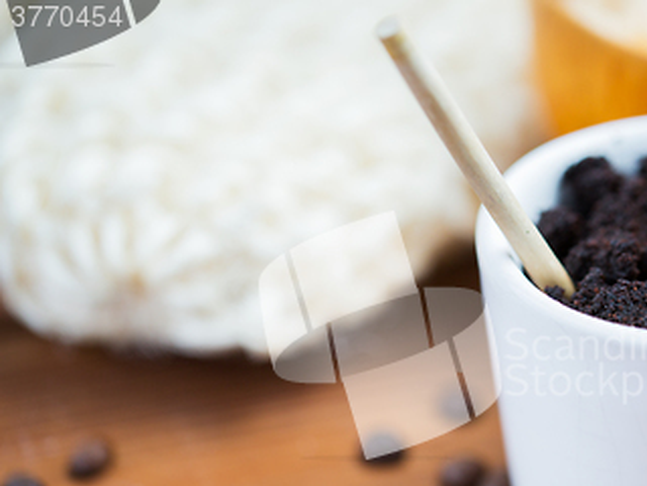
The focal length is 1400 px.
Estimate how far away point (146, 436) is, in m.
0.299
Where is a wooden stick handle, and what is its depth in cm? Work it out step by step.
Position in the image: (474, 158)
Endpoints: (383, 21), (567, 294)
Size in the image = √((567 − 383)² + (294 − 21)²) = 329 px
True size ≈ 5.3 cm
Depth = focal length × true size / size in the image = 1400 × 5.3 / 329 = 22.6 cm
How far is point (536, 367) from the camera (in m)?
0.234
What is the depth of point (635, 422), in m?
0.227
